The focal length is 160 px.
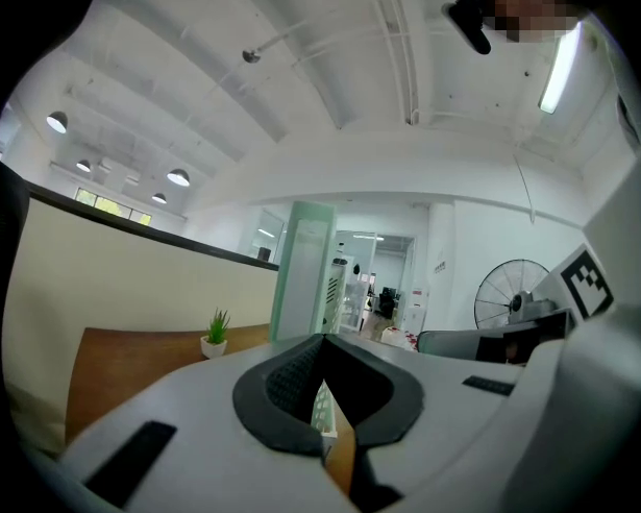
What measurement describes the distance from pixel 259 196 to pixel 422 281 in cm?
324.8

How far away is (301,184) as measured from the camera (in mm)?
2298

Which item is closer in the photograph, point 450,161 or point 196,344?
point 196,344

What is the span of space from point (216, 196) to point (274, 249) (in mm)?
2173

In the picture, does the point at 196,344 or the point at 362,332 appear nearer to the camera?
the point at 196,344

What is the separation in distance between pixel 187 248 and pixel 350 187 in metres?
1.911

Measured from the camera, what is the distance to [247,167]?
10.573 feet

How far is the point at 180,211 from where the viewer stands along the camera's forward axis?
4674 mm

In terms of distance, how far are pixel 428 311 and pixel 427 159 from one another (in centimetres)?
205.3

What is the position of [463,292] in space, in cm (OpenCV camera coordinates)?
(135.1, 34.2, 116.2)

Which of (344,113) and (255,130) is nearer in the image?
(344,113)

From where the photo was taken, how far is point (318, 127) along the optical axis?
2.459 metres

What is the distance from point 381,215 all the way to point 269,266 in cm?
345.8

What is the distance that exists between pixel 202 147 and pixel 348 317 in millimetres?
5481

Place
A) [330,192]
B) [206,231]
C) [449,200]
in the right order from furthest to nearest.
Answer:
1. [206,231]
2. [330,192]
3. [449,200]

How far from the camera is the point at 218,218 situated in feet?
11.388

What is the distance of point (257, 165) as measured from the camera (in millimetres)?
3025

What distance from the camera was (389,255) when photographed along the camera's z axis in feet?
17.261

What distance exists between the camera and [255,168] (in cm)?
302.7

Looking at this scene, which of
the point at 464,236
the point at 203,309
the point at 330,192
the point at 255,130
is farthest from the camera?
the point at 255,130

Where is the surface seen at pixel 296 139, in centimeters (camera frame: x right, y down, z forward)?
(-48.1, -232.8, 268.1)

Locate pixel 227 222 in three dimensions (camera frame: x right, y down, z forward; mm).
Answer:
(-2087, -764, 3212)

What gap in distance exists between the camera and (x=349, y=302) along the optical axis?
349.4 centimetres
